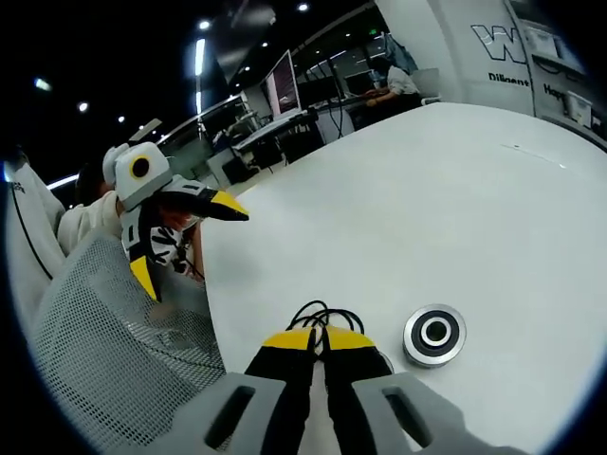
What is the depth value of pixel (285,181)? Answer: approx. 0.435 meters
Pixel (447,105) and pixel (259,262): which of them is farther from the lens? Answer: pixel (447,105)
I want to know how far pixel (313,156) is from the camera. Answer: approx. 0.515 meters
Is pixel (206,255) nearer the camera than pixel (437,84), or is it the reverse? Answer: pixel (206,255)
